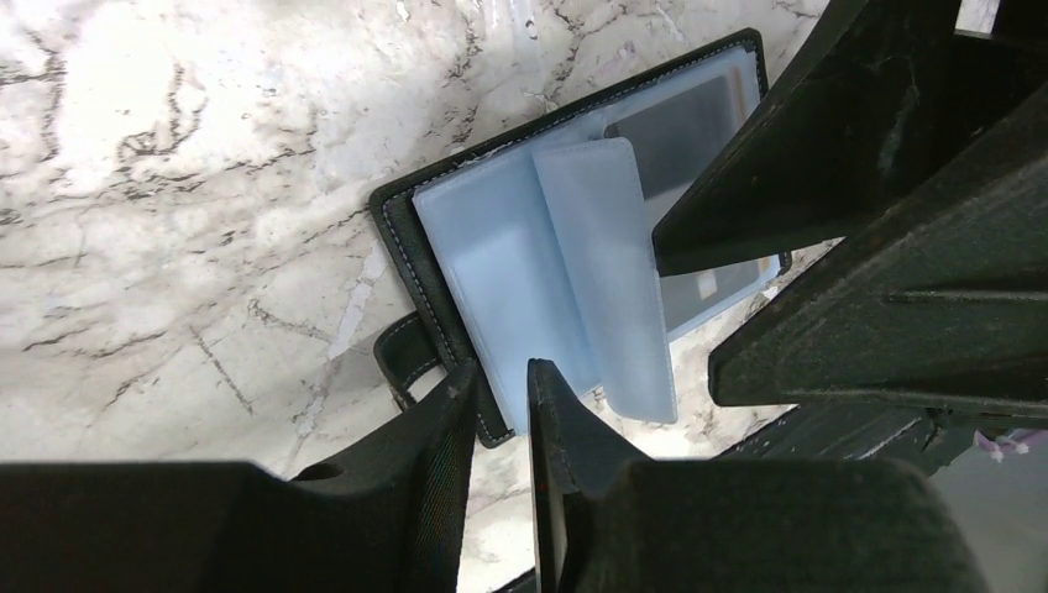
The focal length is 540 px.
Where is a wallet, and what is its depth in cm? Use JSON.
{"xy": [518, 222], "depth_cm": 17.2}
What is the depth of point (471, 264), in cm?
16.6
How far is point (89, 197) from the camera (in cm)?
13.1
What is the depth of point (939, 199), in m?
0.085
